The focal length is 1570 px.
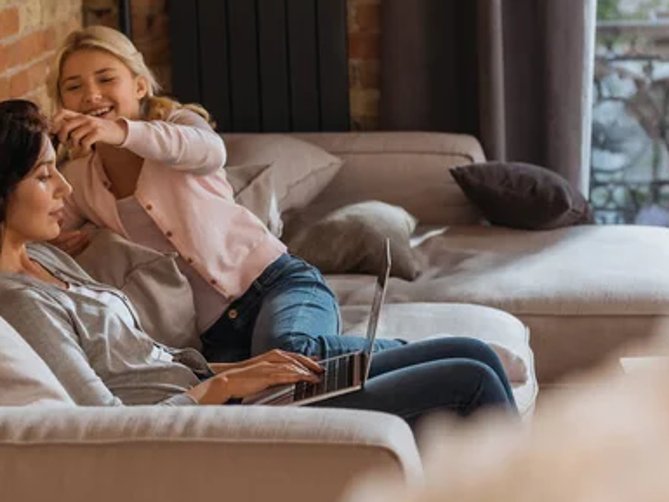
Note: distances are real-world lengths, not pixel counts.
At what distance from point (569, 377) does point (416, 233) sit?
0.79 m

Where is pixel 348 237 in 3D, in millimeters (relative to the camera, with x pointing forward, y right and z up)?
(3777, 33, 34)

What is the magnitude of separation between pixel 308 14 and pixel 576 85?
812 mm

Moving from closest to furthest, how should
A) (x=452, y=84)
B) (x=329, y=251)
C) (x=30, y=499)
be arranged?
(x=30, y=499), (x=329, y=251), (x=452, y=84)

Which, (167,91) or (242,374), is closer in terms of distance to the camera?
(242,374)

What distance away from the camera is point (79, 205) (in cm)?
316

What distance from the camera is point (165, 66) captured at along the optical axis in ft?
15.7

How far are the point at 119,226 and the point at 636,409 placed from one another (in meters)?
2.94

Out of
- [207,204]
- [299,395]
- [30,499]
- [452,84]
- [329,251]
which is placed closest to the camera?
[30,499]

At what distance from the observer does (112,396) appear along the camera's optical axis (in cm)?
235

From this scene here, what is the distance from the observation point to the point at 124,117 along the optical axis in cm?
315

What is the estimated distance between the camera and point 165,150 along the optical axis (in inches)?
117

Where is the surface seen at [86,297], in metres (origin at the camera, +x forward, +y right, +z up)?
(2.58, -0.41, -0.08)

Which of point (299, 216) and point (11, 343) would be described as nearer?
point (11, 343)

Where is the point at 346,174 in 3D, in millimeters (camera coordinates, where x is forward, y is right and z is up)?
(4259, 33, 208)

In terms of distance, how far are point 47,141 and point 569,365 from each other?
142 cm

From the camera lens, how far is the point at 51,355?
7.72ft

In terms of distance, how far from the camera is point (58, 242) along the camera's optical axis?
10.00ft

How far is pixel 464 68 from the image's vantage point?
4.66 meters

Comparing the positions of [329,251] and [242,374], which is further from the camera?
[329,251]

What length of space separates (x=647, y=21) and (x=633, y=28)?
0.05m

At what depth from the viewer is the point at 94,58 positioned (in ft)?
10.4

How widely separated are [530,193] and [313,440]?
224 cm
